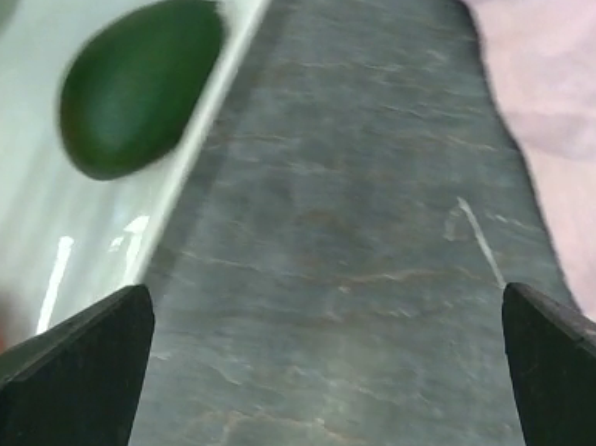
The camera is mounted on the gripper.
| the surface at [553, 198] depth estimate (millimetres) | 345 |
| the surface at [561, 363] ↔ the surface at [553, 198] distance (millimetres) | 262 |
| depth margin the surface at [374, 51] over the surface at [561, 363] (millimetres) | 229 |
| viewer distance to the surface at [196, 425] (millimetres) | 324 |
| camera-to-surface at [314, 337] distance (millimetres) | 333 |
